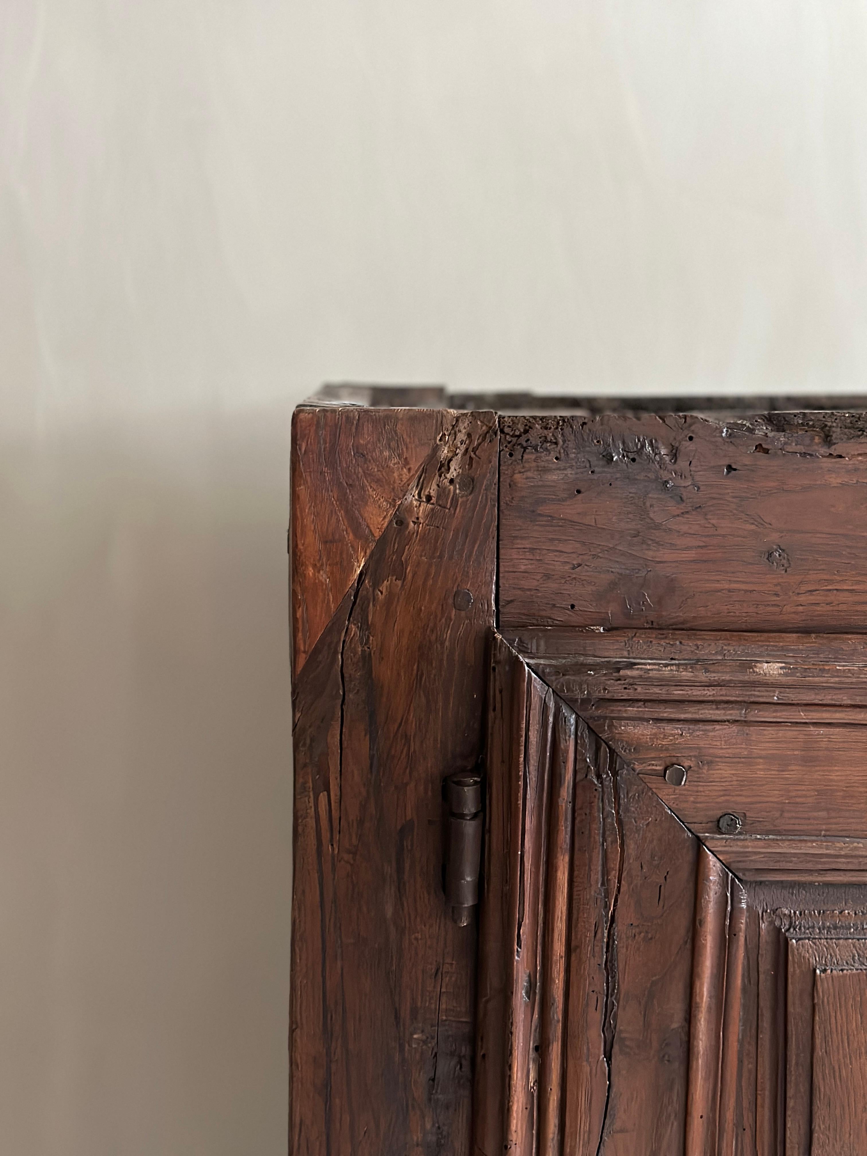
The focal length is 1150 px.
Prompt: What's the grasp width for the hinge pin?
Response: About 1.6 centimeters.

Prompt: Measure the hinge pin for me, longest side.
Response: About 7.0 centimeters.

